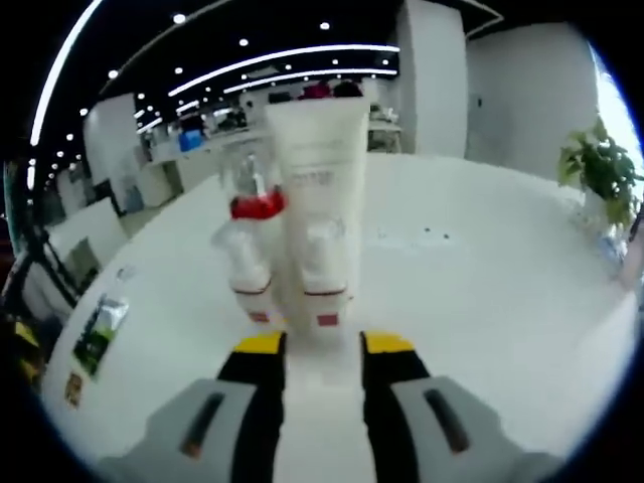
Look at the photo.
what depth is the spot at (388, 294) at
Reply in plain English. Roughly 8.5 inches.
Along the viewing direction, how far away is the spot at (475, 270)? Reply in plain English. The camera is 8.7 inches from the spot at (475, 270).
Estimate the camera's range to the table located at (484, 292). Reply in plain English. About 7.5 inches from the camera.
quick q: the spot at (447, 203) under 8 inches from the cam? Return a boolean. false
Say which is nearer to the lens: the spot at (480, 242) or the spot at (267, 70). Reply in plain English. The nearer one is the spot at (480, 242).
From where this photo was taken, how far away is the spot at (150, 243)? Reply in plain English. Approximately 14.1 inches.
